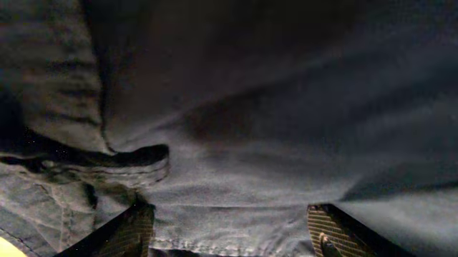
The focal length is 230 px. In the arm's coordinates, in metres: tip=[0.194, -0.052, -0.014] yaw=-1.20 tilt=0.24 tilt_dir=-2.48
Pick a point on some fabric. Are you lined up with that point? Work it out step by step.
Fabric: at (229, 178)
Where the gripper would land: (227, 205)
Offset right in the picture ≈ 0.000 m
Offset up in the picture ≈ 0.020 m
Picture right, in the arm's axes = (cos(yaw), sin(yaw)) = (cos(-1.20), sin(-1.20)) = (0.362, -0.932)
Picture up, in the arm's axes = (-sin(yaw), cos(yaw)) = (0.932, 0.362)
Move = offset right × picture right + offset up × picture up = 0.000 × (0.362, -0.932) + 0.020 × (0.932, 0.362) = (0.019, 0.007) m
Goal = tip + move = (0.194, -0.052) + (0.019, 0.007) = (0.213, -0.045) m
Length of the move = √(0.019² + 0.007²) = 0.02025 m
Lined up (within 0.02 m)? 0.02025 ≥ 0.02, so no
